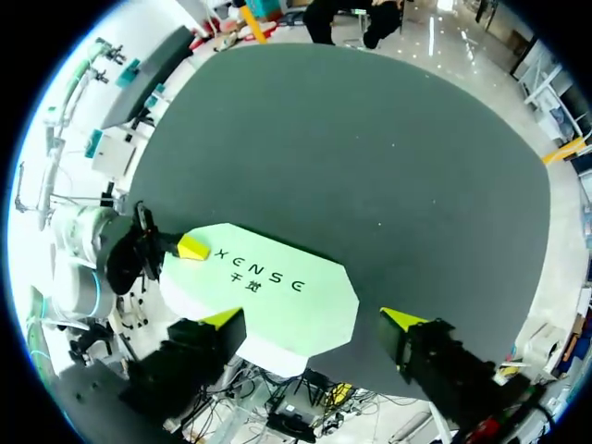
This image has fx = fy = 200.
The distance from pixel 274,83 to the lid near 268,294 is 0.44 m.
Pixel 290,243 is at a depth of 0.31 m.
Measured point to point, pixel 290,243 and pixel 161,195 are 0.38 m apart.
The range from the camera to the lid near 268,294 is 0.20 m.
